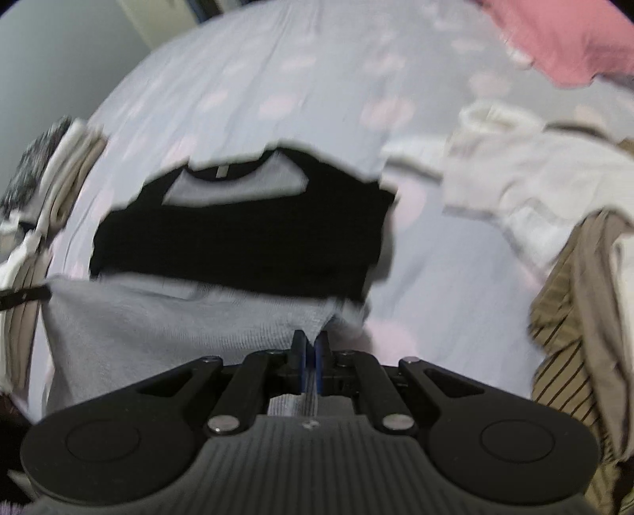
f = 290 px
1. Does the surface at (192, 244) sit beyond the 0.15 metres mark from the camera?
yes
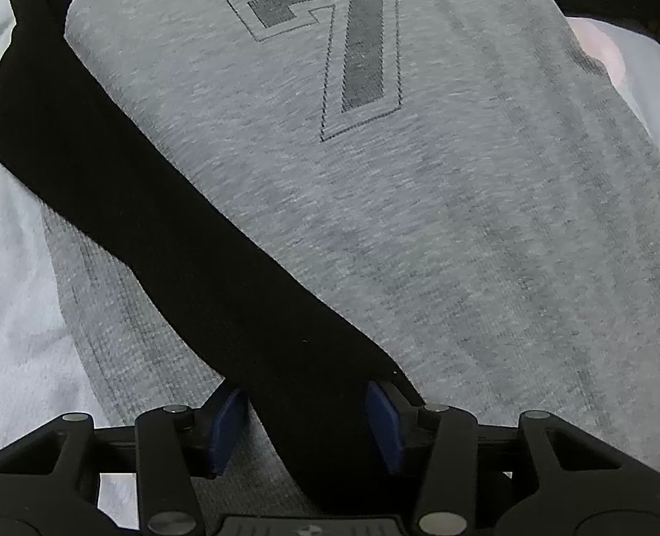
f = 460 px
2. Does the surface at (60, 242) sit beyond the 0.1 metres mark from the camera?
yes
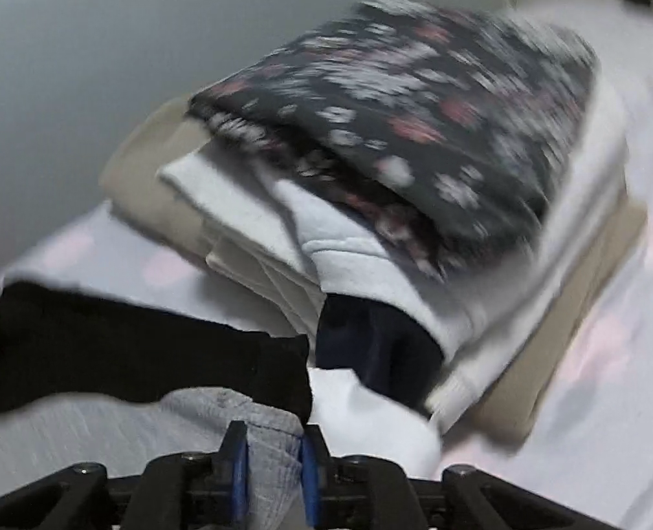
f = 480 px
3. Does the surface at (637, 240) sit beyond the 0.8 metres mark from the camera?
no
